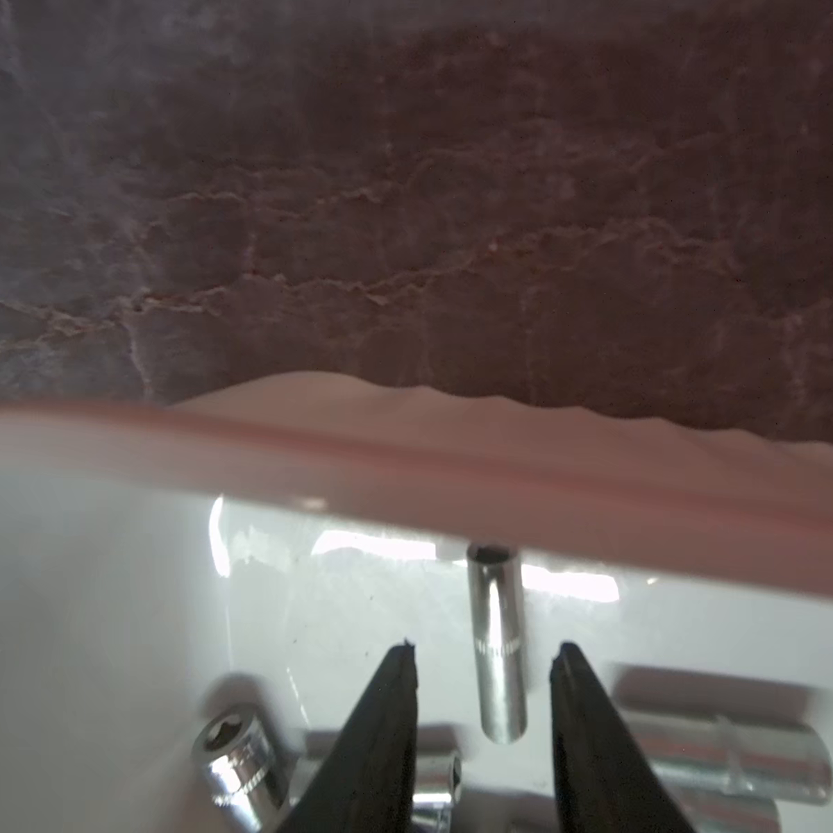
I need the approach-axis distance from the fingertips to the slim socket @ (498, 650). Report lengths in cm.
1.2 cm.
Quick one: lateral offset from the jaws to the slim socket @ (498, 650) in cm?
0.4 cm to the right.
